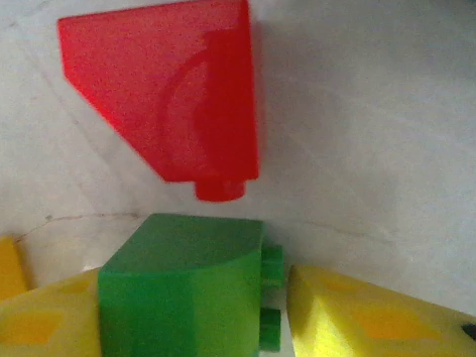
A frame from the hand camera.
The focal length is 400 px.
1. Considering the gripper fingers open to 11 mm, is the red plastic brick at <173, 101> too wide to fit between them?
Yes
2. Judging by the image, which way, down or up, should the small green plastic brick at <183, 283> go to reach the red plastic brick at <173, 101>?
Up
